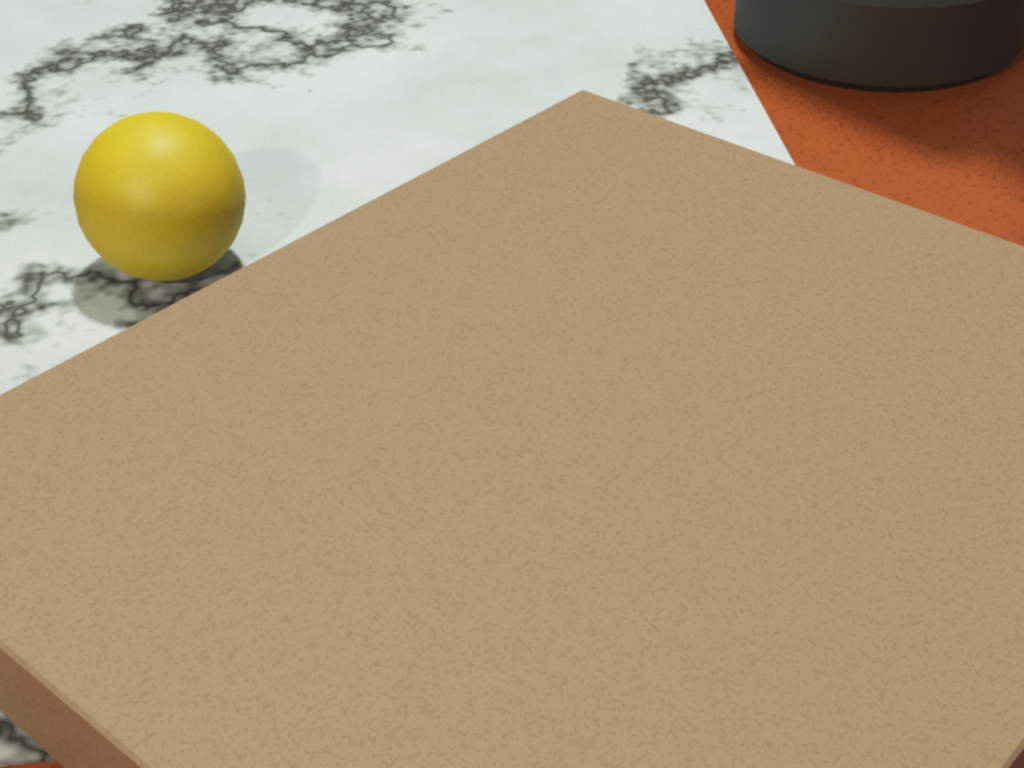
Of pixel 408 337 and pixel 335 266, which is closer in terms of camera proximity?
pixel 408 337

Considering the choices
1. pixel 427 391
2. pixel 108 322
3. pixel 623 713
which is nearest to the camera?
pixel 623 713

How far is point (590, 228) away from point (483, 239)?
0.03m

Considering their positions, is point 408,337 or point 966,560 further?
point 408,337

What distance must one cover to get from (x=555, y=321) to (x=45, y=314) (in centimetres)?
14.3

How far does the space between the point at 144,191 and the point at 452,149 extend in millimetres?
119

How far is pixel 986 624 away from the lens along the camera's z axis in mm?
267

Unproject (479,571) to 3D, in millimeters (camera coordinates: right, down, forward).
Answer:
(-6, 35, 280)

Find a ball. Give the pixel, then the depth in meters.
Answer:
(159, 196), 0.381 meters

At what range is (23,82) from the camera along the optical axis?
20.29 inches

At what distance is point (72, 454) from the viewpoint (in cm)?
31.1

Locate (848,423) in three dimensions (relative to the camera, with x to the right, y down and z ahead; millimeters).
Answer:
(70, 8, 314)

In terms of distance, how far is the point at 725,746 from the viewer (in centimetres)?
24.6

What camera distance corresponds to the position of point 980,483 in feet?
0.98

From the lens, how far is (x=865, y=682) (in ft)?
0.84

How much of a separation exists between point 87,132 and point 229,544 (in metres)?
0.24

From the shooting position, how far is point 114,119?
0.49 metres

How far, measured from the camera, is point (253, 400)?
12.78 inches
